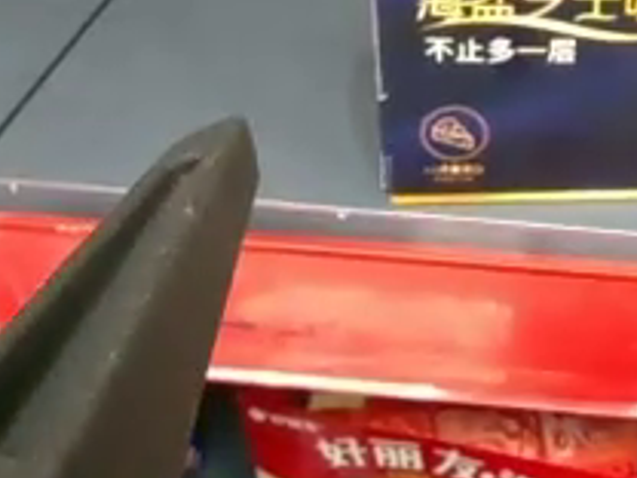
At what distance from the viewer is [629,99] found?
22.0 cm

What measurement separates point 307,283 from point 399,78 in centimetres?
5.6

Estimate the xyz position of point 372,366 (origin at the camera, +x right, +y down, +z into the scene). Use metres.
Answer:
(0.014, 0.031, 0.250)

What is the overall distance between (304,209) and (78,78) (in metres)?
0.099

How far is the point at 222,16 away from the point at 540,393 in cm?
16.2

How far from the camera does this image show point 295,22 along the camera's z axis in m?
0.321

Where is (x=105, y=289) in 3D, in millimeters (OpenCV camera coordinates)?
(-18, 4, 98)

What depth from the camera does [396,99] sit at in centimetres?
23.0

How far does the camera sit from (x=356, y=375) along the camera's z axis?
25.2 cm

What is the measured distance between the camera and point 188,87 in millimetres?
303

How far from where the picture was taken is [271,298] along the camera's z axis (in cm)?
25.4

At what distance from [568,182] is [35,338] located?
0.169 metres

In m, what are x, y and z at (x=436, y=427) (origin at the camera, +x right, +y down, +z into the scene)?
(0.060, 0.094, 0.505)

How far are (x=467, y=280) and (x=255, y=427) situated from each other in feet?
1.073

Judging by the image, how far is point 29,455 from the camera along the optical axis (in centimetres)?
8.2

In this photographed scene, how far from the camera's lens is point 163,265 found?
10.0cm

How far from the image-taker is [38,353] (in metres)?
0.092

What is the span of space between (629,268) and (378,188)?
6.6cm
